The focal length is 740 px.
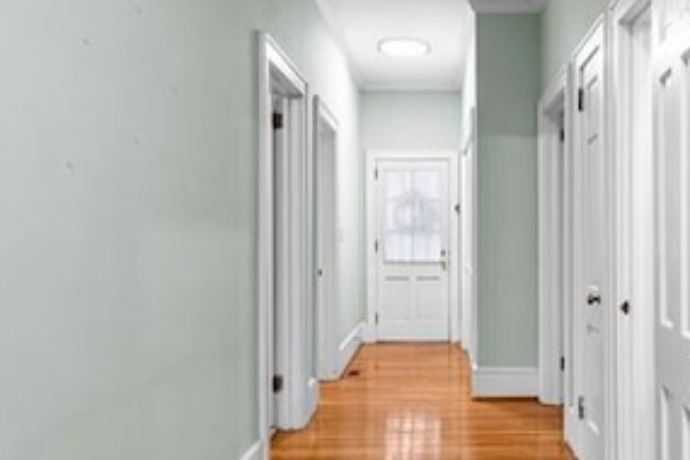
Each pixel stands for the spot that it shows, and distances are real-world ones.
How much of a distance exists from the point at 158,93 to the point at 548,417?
3.29 metres

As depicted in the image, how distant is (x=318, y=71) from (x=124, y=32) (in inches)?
121

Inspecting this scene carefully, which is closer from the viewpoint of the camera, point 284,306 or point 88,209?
point 88,209

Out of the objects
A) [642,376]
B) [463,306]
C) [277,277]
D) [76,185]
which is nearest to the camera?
[76,185]

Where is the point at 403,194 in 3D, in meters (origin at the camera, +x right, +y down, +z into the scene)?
(0.66, -0.38, 8.04)

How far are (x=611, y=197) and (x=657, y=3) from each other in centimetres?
111

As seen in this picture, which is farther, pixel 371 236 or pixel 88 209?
pixel 371 236

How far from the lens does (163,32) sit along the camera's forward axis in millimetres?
2304

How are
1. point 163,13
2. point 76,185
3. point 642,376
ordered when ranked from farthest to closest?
1. point 642,376
2. point 163,13
3. point 76,185

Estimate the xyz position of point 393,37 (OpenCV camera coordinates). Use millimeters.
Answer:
(406, -1524, 5907)

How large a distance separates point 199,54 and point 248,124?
62 centimetres

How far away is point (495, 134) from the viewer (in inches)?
201

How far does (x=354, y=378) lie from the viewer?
235 inches

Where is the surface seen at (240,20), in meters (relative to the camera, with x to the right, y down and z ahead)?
(-0.41, -0.85, 3.13)

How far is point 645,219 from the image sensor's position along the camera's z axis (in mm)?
2827

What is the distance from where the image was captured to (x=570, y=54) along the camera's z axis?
12.9 feet

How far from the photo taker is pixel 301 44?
4.45m

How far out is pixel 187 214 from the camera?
2497 millimetres

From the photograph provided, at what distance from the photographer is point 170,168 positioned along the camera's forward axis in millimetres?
2360

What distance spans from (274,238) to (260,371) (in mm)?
1093

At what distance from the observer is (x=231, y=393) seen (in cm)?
298

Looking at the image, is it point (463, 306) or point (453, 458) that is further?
point (463, 306)

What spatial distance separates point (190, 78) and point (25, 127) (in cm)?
99
